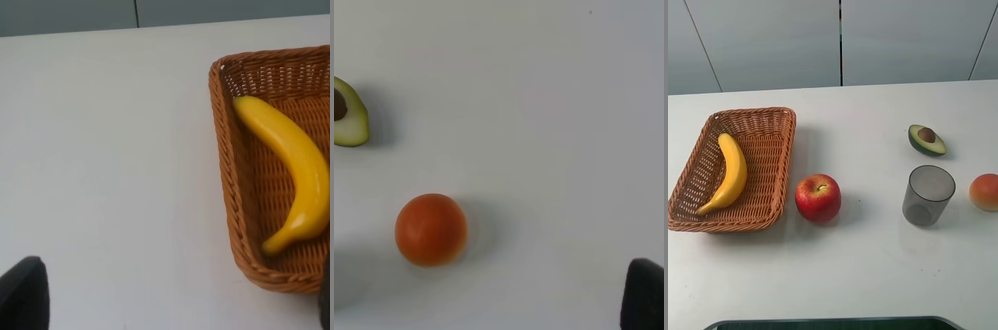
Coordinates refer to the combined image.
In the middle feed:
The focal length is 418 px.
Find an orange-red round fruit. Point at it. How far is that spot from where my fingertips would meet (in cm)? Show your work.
Where the fingertips would meet: pixel (458, 269), depth ≈ 12.0 cm
Orange-red round fruit: pixel (431, 229), depth ≈ 36.0 cm
Ahead = object depth - fingertip depth = 36.0 - 12.0 = 24.0 cm
Right of the fingertips ≈ -1.8 cm
Down from the fingertips ≈ 2.5 cm
Total distance = √(ahead² + right² + down²) = √(24.0² + (-1.8)² + 2.5²) = 24.2 cm
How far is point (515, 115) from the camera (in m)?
0.45
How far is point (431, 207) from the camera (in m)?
0.37
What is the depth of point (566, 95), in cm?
45.6
